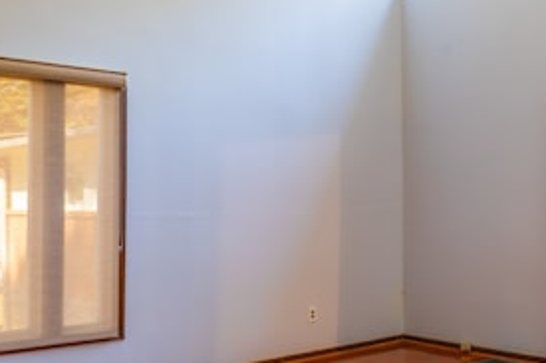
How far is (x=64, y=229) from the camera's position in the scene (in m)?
4.62

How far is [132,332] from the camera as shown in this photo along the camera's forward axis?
4846 millimetres

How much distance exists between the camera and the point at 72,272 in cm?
464

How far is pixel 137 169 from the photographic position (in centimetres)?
489

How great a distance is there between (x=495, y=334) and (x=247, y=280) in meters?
1.95

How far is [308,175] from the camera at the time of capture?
5.65 meters

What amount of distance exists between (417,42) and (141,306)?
123 inches

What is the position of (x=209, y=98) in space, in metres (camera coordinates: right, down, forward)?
(-0.41, -0.57, 5.19)

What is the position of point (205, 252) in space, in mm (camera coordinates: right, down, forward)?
(-437, 490, 5134)

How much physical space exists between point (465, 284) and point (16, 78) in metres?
3.48

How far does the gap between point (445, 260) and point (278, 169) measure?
1585 mm

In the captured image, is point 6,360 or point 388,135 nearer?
point 6,360

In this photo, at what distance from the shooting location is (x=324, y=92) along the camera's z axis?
577cm

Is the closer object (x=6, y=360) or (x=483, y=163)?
(x=6, y=360)

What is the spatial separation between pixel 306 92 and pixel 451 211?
1513 millimetres

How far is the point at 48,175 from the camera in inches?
180

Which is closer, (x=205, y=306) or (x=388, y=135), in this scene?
(x=205, y=306)

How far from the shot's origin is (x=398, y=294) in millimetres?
6155

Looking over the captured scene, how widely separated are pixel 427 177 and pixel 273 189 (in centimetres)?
140

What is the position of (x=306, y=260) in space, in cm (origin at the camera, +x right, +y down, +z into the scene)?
(27, 61, 561)

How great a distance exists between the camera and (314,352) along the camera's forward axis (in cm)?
560
